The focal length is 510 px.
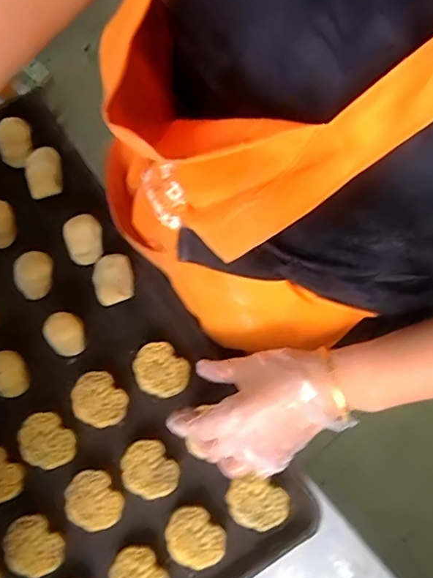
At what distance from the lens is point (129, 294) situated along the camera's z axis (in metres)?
0.563

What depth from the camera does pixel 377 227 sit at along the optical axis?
0.875 feet

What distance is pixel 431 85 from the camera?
20.9 centimetres

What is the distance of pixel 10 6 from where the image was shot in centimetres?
33.4

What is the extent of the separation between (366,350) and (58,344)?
302 millimetres

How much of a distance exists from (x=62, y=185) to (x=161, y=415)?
11.72 inches

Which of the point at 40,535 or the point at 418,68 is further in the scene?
the point at 40,535

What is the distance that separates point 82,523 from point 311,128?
42.9cm

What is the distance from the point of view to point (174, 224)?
0.443 meters

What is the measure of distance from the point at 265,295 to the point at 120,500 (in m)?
0.256

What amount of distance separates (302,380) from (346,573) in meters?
0.300

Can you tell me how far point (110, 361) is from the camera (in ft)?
1.869

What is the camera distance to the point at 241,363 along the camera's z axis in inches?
18.89

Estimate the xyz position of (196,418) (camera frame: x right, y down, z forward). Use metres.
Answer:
(-0.020, 0.120, 0.458)

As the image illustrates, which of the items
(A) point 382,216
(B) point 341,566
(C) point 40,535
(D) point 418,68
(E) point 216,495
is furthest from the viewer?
(B) point 341,566

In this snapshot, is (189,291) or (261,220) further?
(189,291)

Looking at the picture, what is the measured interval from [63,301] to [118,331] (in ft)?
0.254

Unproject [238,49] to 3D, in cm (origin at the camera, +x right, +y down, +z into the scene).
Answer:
(0.8, -10.9, 25.2)

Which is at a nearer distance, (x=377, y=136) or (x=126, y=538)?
(x=377, y=136)

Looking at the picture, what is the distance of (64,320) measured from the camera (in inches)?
20.40

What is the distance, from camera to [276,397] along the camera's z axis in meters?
0.428

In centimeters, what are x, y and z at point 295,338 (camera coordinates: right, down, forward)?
(7.1, 4.9, 49.4)

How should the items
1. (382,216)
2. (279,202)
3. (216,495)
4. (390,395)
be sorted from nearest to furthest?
(382,216) → (279,202) → (390,395) → (216,495)
